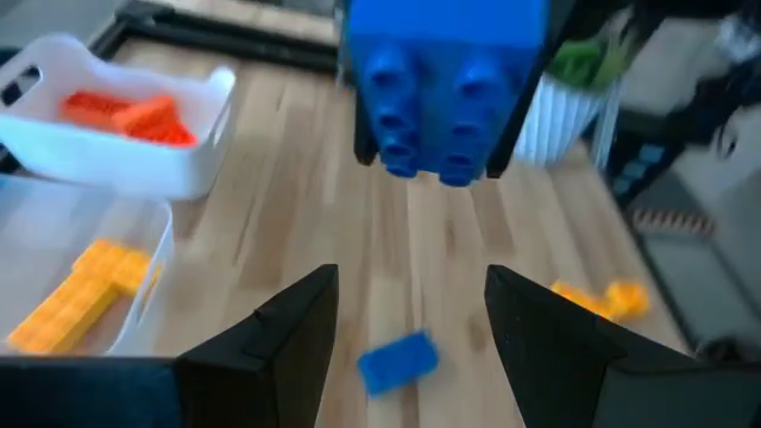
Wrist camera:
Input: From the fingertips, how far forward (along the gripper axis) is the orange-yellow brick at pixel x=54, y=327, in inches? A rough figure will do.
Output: The orange-yellow brick at pixel x=54, y=327 lies ahead of the gripper tips, along the gripper axis, by 5 inches.
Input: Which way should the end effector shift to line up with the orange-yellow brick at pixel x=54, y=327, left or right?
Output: The lateral correction needed for the orange-yellow brick at pixel x=54, y=327 is to the left.
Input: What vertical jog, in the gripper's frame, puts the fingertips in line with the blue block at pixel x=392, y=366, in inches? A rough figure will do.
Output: The TCP, moving up or down in the gripper's own frame to center on the blue block at pixel x=392, y=366, needs to go 7 inches down.
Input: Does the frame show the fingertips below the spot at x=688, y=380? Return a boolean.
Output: False.
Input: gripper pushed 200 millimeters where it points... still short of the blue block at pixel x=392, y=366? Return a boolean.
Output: False
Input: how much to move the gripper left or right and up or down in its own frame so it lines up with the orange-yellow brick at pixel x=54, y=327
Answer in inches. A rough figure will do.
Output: Aligning the claw with the orange-yellow brick at pixel x=54, y=327 in the gripper's own frame takes 10 inches to the left and 5 inches down.
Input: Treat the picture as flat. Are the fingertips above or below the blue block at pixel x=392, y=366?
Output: In the picture, the fingertips are above the blue block at pixel x=392, y=366.
